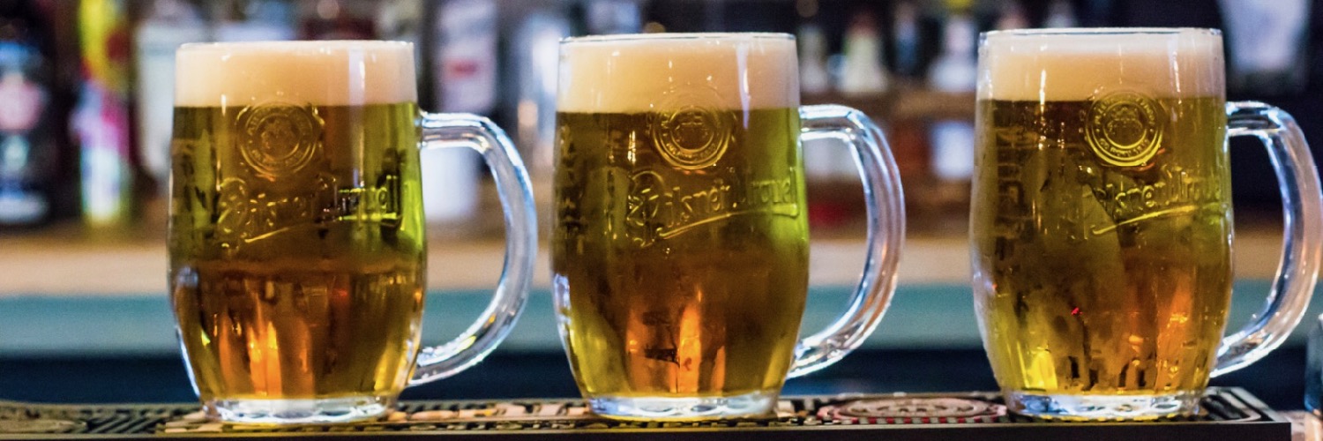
What distance is the amber liquid at pixel (296,250) from the camera at? (Unit: cm) Reply in plain English.
Maybe 93.2 centimetres.
How far does the beer mug at pixel (698,224) lie from the point of view of this shot? (Unit: cm) Reply in plain English.
It's 93.2 centimetres away.
Tell me how far into the scene the mug handle at pixel (515,242) sits, measured from the camera. (Unit: cm) Reply in plain English.
It's about 98.7 centimetres away.
